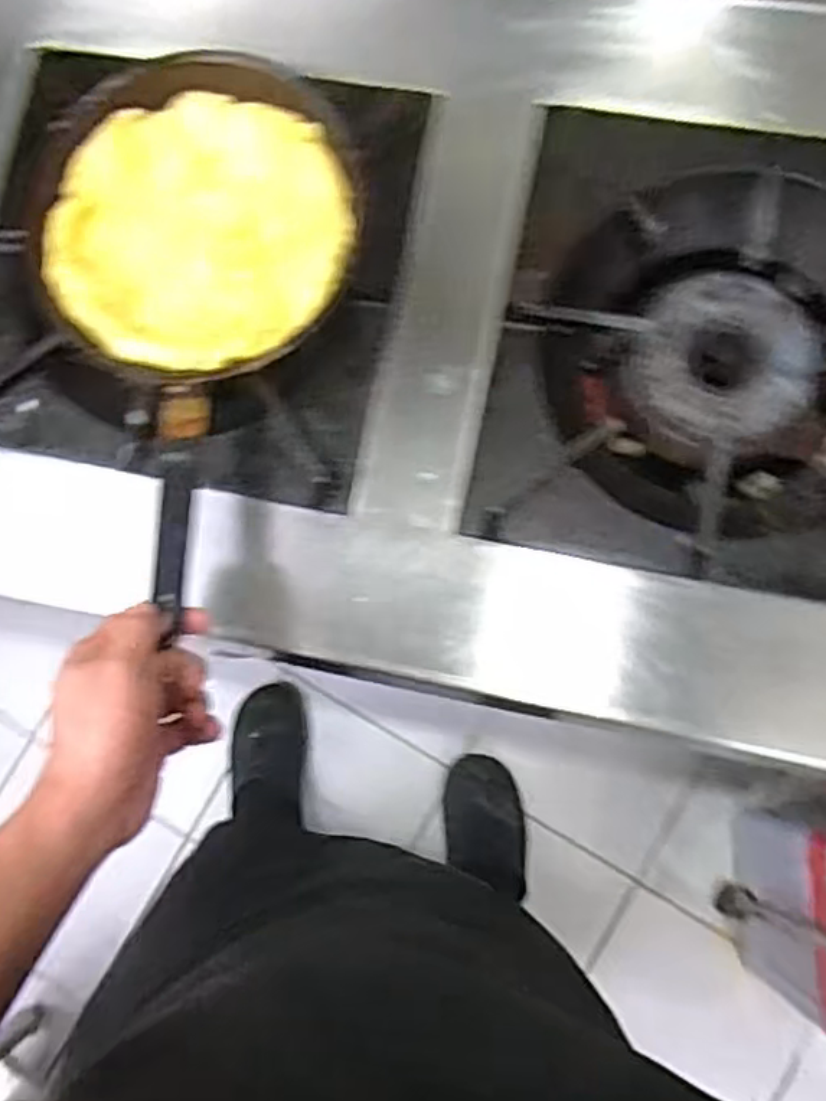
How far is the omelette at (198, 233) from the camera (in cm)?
56.7
